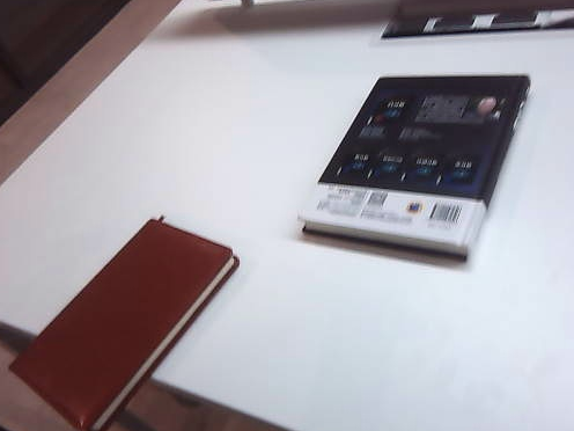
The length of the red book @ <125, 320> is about 21.5 cm.
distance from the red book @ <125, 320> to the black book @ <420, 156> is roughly 34.5 cm
